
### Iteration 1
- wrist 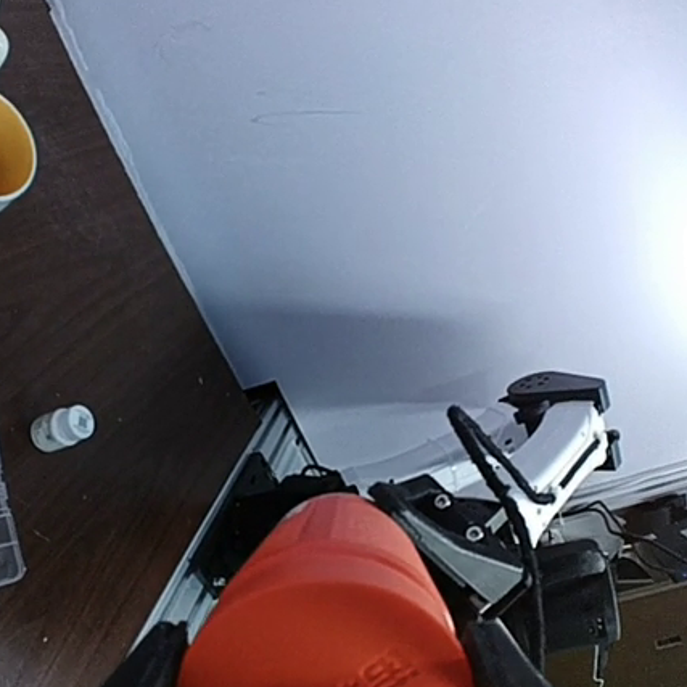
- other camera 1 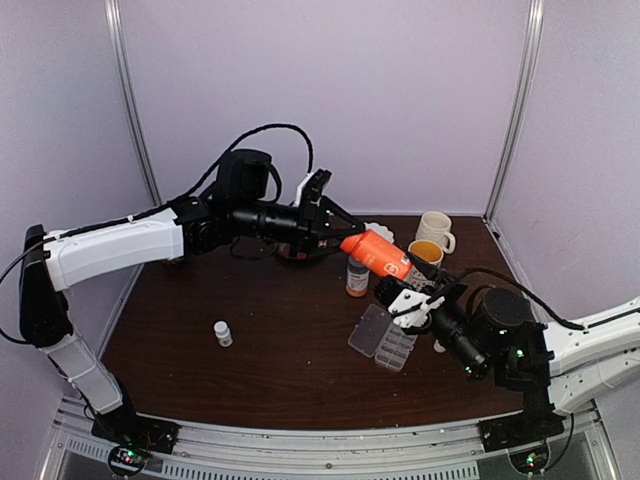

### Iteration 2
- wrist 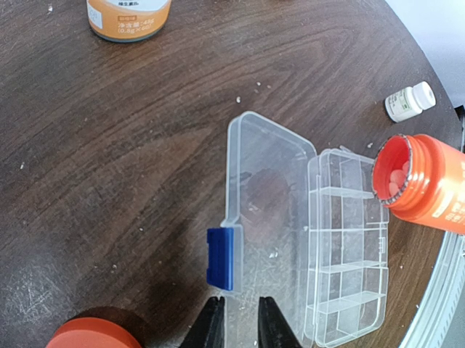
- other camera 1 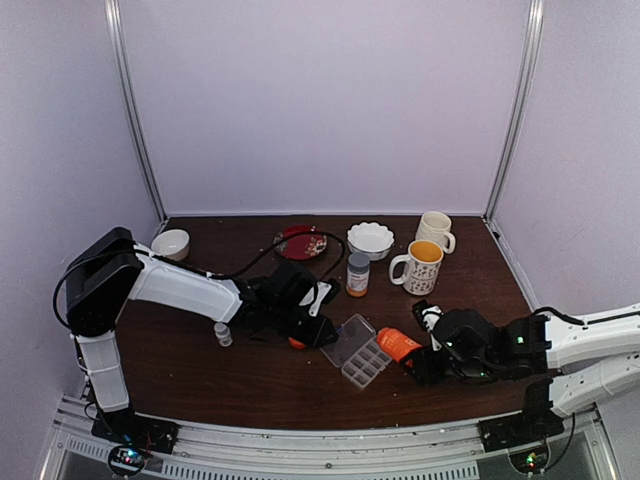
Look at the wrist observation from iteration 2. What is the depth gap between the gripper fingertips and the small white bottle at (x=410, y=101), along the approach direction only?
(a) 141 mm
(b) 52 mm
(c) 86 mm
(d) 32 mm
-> (a) 141 mm

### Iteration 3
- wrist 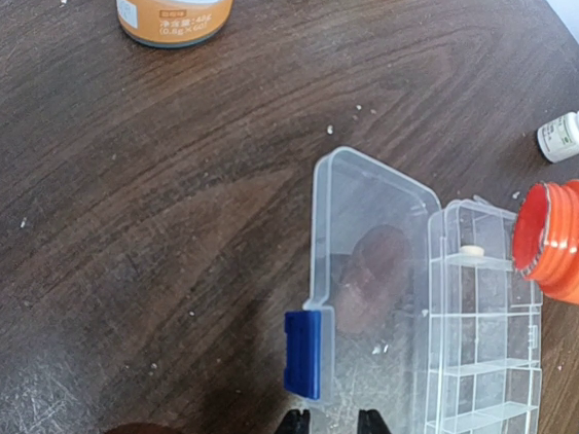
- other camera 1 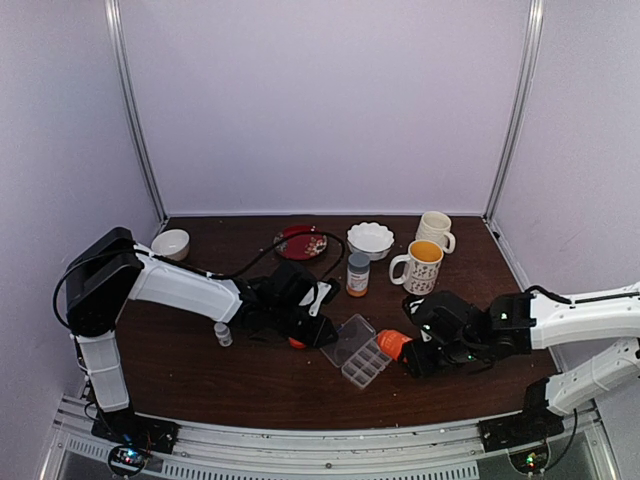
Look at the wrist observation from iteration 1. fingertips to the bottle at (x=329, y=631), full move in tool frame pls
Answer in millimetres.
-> 1 mm right, 18 mm up, 9 mm back
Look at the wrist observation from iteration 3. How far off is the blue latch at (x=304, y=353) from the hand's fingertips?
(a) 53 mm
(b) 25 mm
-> (b) 25 mm
